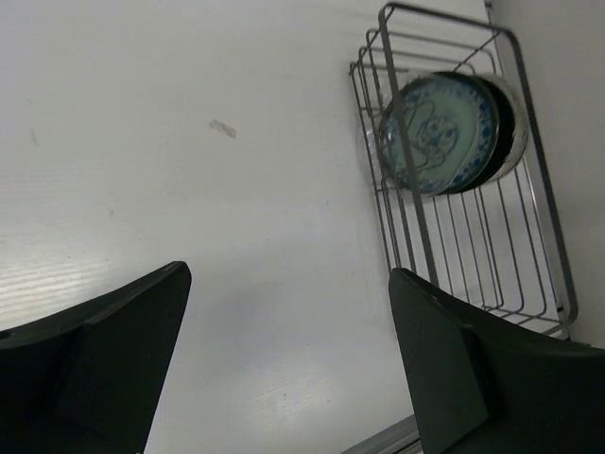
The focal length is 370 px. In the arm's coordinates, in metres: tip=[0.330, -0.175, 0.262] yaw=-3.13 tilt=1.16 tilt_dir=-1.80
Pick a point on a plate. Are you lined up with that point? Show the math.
Plate: at (450, 115)
Spot straight below the gripper: (176, 293)
Offset right in the image ≈ 0.269 m
Offset up in the image ≈ 0.208 m
Image right, in the arm's axes = (cos(yaw), sin(yaw)) = (cos(-3.13), sin(-3.13)) = (-1.000, -0.012)
Image up, in the arm's axes = (-sin(yaw), cos(yaw)) = (0.012, -1.000)
Move = offset right × image right + offset up × image up = 0.269 × (-1.000, -0.012) + 0.208 × (0.012, -1.000) = (-0.267, -0.211) m
Goal = tip + move = (0.330, -0.175) + (-0.267, -0.211) = (0.063, -0.386) m
Length of the move = √((-0.267)² + (-0.211)²) = 0.340 m
Lined up (within 0.02 m)? 0.340 ≥ 0.02, so no
